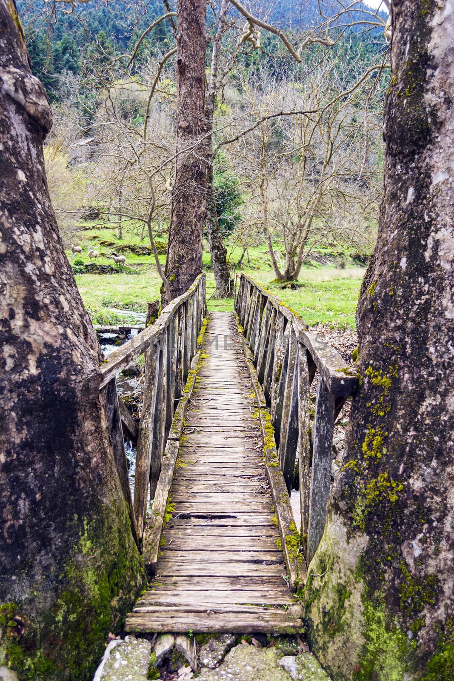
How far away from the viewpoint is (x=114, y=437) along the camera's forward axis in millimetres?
2064

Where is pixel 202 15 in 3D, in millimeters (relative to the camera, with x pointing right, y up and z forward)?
(-442, 5935, 7109)

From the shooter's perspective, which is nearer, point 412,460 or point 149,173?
point 412,460

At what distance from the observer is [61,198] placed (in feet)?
64.5

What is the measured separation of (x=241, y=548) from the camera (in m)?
2.71

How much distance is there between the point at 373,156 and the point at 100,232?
19.9 m

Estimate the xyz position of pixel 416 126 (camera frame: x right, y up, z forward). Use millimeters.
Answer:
(679, 767, 1395)

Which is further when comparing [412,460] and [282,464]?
[282,464]

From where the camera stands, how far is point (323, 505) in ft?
6.98

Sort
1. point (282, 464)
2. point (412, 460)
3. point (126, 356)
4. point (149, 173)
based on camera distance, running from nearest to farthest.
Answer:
point (412, 460) → point (126, 356) → point (282, 464) → point (149, 173)

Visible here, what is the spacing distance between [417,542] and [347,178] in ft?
55.3

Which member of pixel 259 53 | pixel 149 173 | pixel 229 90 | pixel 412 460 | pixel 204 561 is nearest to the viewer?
pixel 412 460

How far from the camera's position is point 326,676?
167 cm

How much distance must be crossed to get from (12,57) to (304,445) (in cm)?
249

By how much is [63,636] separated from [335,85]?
16.2m

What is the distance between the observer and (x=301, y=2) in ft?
18.2

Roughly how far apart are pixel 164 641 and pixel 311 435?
4.51 feet

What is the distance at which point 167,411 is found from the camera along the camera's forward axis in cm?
406

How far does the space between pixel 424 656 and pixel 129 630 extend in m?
1.27

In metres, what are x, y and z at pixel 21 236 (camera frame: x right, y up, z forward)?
(-0.82, 0.41, 1.55)

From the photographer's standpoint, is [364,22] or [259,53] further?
[259,53]

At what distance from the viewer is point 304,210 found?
47.8 ft

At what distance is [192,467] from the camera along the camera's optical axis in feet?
12.1
